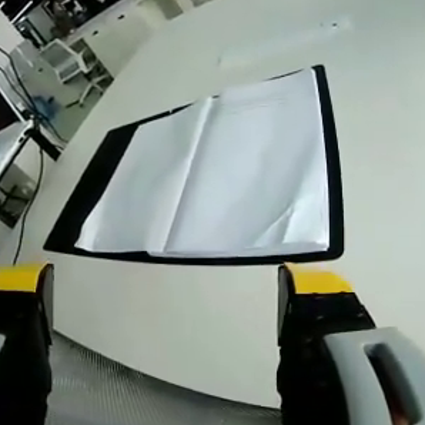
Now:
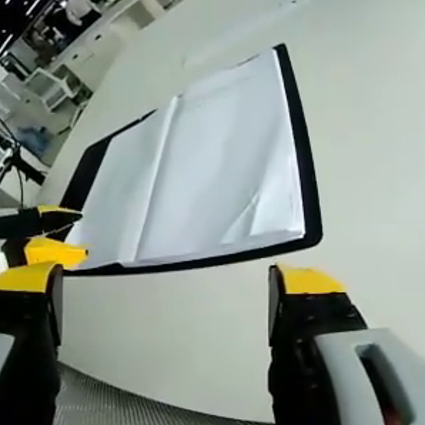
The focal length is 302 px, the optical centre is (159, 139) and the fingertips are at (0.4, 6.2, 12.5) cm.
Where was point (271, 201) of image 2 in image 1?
[305, 215]
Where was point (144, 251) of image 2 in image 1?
[174, 244]
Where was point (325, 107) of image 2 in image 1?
[357, 134]
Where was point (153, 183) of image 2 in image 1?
[185, 179]
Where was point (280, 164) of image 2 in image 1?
[314, 182]
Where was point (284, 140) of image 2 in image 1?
[318, 159]
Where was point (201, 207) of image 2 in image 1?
[235, 210]
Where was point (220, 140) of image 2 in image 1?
[256, 149]
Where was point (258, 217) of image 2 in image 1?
[291, 228]
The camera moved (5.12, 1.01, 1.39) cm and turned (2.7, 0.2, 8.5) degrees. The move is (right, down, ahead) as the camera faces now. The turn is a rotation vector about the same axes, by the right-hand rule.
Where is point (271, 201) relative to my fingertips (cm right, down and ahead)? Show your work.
Match in image 1: (305, 215)
Lens distortion: too large to triangulate
Depth ≈ 24.2 cm
Right of the camera ≈ 9.6 cm
Down from the camera ≈ 5.4 cm
Offset = (right, down, depth) - fingertips = (9.6, 5.4, 24.2) - (0.4, 6.2, 12.5) = (9.2, -0.8, 11.7) cm
If I closed now, would that point be between the fingertips? no
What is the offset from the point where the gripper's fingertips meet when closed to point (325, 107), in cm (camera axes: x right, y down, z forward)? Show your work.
Match in image 1: (357, 134)
Lens distortion: too large to triangulate
Depth ≈ 28.0 cm
Right of the camera ≈ 17.4 cm
Down from the camera ≈ -3.3 cm
Offset = (right, down, depth) - fingertips = (17.4, -3.3, 28.0) - (0.4, 6.2, 12.5) = (17.0, -9.5, 15.5) cm
If I closed now, would that point be between the fingertips? no
